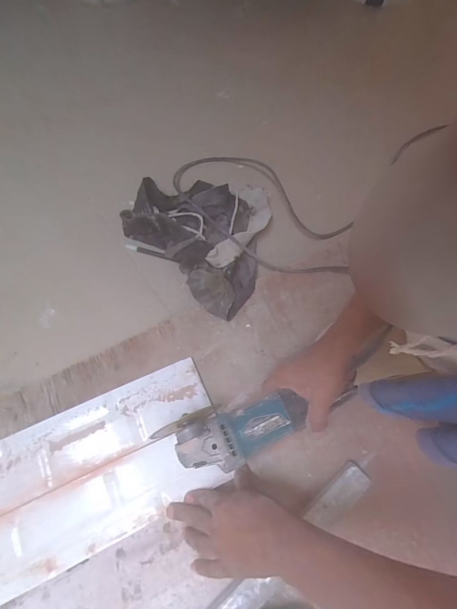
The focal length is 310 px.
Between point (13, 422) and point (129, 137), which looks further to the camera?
point (129, 137)

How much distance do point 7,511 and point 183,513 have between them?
229 millimetres

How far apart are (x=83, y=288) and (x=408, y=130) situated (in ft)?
5.571

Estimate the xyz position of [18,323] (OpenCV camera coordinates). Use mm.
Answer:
(-349, 32, 513)

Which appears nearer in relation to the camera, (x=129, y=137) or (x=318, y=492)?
(x=318, y=492)

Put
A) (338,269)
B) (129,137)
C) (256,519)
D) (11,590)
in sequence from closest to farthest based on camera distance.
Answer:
(256,519), (11,590), (338,269), (129,137)

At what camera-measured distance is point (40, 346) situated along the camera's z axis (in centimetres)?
50.1

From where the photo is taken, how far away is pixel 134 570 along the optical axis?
39.7 centimetres

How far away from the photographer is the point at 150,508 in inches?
16.30

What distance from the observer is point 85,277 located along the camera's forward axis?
559 millimetres

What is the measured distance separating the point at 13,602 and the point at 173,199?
24.25 inches

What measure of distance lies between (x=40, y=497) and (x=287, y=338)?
415 mm

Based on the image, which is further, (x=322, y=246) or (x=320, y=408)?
(x=322, y=246)

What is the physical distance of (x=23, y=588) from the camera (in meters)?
0.375

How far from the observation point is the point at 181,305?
0.544 m

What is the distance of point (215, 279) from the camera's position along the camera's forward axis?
509mm

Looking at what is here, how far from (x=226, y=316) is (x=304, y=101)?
4.047 feet

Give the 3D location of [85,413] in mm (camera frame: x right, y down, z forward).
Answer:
(-210, 159, 452)

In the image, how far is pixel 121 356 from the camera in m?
0.495

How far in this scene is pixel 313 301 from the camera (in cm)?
54.0

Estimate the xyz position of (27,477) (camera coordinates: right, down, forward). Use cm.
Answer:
(-27.2, 23.4, 41.8)

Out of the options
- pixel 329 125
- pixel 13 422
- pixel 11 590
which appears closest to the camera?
pixel 11 590

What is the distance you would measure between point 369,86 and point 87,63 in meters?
1.183
